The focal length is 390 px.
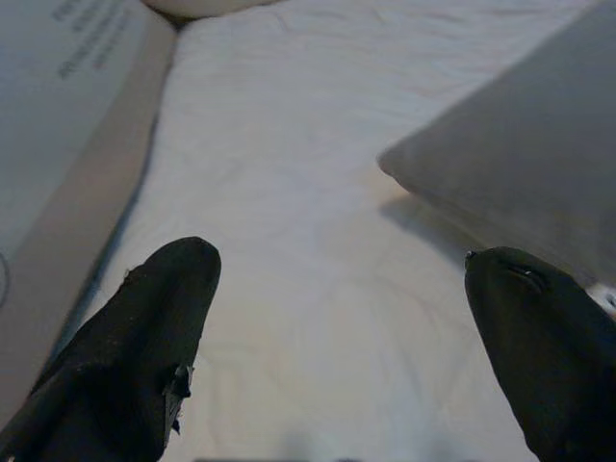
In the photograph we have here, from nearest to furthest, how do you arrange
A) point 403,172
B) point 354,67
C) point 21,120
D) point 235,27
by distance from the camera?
point 403,172 < point 21,120 < point 354,67 < point 235,27

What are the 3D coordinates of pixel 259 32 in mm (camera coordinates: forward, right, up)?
(809, -110, 411)

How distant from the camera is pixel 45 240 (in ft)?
1.114

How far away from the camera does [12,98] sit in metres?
0.376

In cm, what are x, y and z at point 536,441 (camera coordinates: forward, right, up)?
(7.4, 4.2, -4.0)

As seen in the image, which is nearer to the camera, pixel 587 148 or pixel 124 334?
pixel 124 334

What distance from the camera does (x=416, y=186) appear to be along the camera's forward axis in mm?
295

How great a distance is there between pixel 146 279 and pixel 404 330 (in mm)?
242

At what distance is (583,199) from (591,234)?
0.019 metres

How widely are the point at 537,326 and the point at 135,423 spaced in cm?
7.1

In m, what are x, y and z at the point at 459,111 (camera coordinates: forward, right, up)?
(0.282, 0.106, 0.086)

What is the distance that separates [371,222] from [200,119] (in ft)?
1.107

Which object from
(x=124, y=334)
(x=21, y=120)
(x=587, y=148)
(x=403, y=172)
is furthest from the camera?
(x=21, y=120)

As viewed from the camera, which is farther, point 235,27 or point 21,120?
point 235,27

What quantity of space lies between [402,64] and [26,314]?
55.7cm

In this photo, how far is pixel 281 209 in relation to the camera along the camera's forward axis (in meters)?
0.405

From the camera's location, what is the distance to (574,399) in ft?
0.208

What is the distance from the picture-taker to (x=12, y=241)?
0.313 meters

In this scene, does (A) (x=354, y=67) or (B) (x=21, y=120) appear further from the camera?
(A) (x=354, y=67)

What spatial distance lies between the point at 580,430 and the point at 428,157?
0.243 meters

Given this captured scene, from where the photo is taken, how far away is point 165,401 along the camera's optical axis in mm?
70

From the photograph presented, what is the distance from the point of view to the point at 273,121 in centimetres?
53.7

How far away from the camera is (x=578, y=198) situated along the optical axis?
0.210 m
